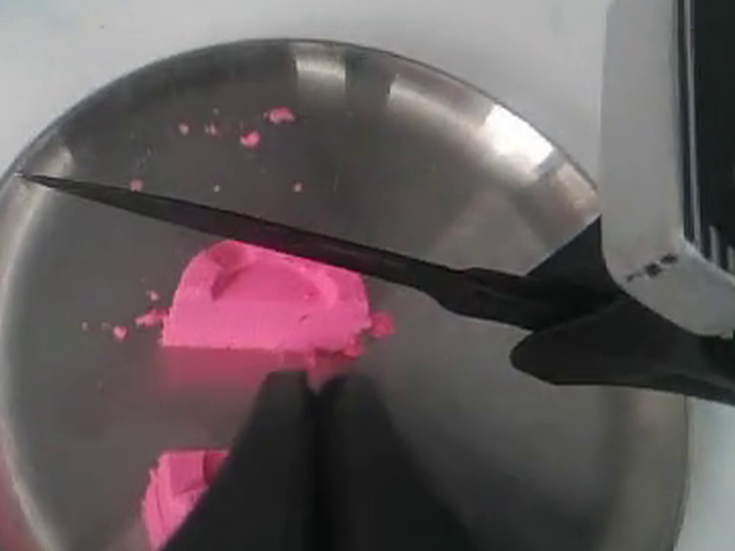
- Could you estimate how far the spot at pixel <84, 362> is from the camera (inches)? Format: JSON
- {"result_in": 13.5}
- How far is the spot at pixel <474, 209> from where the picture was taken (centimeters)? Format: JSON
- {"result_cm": 41.1}
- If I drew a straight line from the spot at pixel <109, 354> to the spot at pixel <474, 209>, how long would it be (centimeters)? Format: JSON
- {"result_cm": 15.7}
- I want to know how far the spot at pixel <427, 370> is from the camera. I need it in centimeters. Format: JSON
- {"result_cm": 37.4}
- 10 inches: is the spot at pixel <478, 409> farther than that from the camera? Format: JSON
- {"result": true}
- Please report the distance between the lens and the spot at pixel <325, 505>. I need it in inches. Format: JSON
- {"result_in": 3.6}
